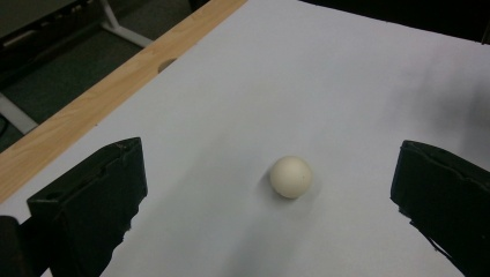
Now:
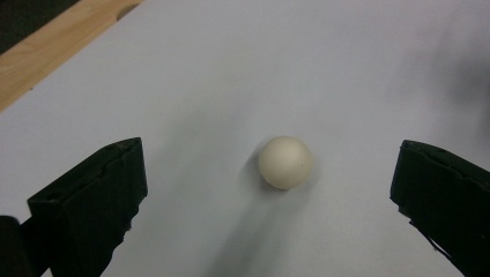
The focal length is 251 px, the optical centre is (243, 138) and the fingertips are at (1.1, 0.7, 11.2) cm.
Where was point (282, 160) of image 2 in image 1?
[287, 173]
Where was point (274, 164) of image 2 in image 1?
[281, 177]
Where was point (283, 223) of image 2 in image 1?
[291, 226]
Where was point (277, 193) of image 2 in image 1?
[286, 202]
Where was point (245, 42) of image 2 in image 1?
[260, 84]
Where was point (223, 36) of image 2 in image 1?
[243, 80]
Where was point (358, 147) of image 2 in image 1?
[354, 165]
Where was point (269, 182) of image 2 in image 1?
[279, 192]
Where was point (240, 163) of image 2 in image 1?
[256, 179]
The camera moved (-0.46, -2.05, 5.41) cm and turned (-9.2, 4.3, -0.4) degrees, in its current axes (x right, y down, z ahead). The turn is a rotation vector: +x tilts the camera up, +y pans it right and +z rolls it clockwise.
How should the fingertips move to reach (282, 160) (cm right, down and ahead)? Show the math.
Same point in image 1: (287, 173)
Lens distortion: small
With the camera's turn undone = (287, 173) rotated by (9.2, -4.3, 0.4) degrees = (267, 133)
Disparity in y = 133 − 160 = -27 px
Pixels from centre = 133 − 138 = -5 px
Depth = (focal length × move down − pixels from centre × move ahead) ÷ disparity = (251 × (-2.05) − (-5) × 5.41) ÷ (-27) = (-514.55 − (-27.05)) ÷ (-27) = -487.5 ÷ (-27) = 18.1 cm
Right of the camera = (x − centre x) × depth ÷ focal length = (282 − 243) × 18.1 ÷ 251 = 2.8 cm
Down from the camera = (y − centre y) × depth ÷ focal length = (160 − 138) × 18.1 ÷ 251 = 1.6 cm
Offset = (right, down, depth) − fingertips = (2.8, 1.6, 18.1) − (1.1, 0.7, 11.2) = (1.7, 0.9, 6.9) cm
Between the fingers? no
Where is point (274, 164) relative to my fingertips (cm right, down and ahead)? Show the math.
Same point in image 1: (281, 177)
Lens distortion: small
With the camera's turn undone = (281, 177) rotated by (9.2, -4.3, 0.4) degrees = (261, 136)
Disparity in y = 136 − 164 = -28 px
Pixels from centre = 136 − 138 = -2 px
Depth = (focal length × move down − pixels from centre × move ahead) ÷ disparity = (251 × (-2.05) − (-2) × 5.41) ÷ (-28) = (-514.55 − (-10.82)) ÷ (-28) = -503.73 ÷ (-28) = 18.0 cm
Right of the camera = (x − centre x) × depth ÷ focal length = (274 − 243) × 18.0 ÷ 251 = 2.2 cm
Down from the camera = (y − centre y) × depth ÷ focal length = (164 − 138) × 18.0 ÷ 251 = 1.9 cm
Offset = (right, down, depth) − fingertips = (2.2, 1.9, 18.0) − (1.1, 0.7, 11.2) = (1.1, 1.2, 6.8) cm
Between the fingers? no
